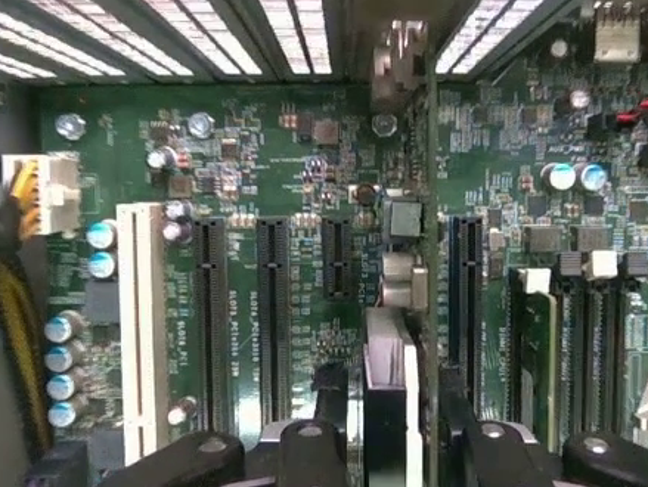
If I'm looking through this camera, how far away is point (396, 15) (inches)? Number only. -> 4.4
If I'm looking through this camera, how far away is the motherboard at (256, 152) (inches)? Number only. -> 7.3
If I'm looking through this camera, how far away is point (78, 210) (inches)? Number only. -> 7.5
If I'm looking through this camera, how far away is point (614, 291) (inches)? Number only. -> 7.1
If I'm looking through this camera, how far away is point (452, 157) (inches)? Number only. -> 7.3
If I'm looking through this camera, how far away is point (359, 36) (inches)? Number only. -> 5.0
